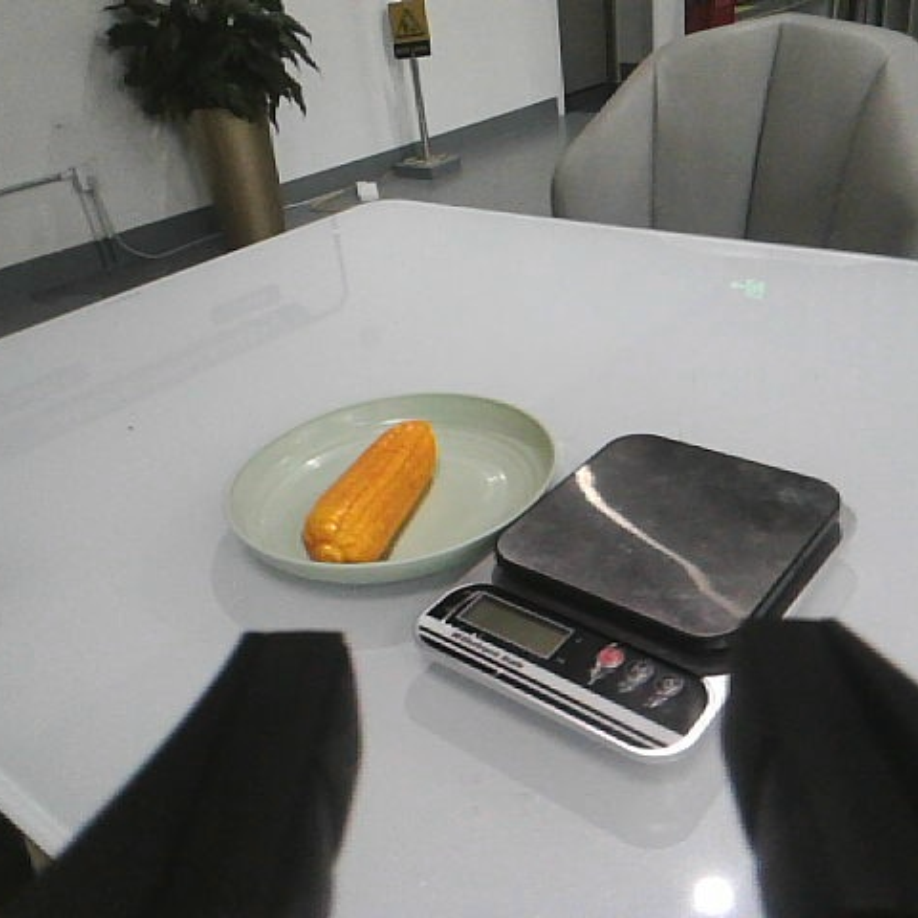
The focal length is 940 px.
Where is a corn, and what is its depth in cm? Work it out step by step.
Position in the image: (356, 521)
Opposite edges: (343, 473), (409, 516)
Apparent size = sqrt((409 - 343)^2 + (516 - 473)^2) = 79 px
Real size ≈ 4.4 cm
Distance = focal length * real size / apparent size = 940 * 4.4 / 79 = 52.4 cm
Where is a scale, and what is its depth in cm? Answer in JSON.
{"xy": [670, 544], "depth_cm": 45.6}
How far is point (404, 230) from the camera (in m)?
1.125
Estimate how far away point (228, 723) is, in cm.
9.2
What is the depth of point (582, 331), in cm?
80.2
